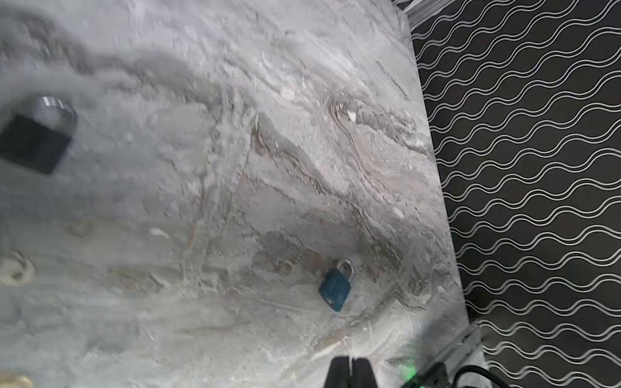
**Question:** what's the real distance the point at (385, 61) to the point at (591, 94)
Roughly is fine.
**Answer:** 39 cm.

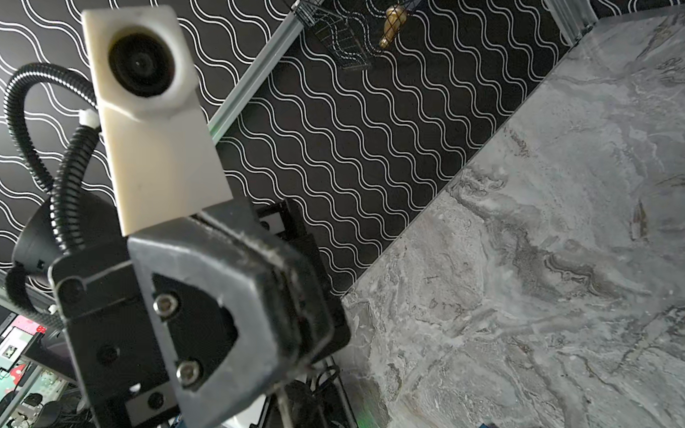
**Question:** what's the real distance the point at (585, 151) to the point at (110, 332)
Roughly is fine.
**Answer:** 59 cm.

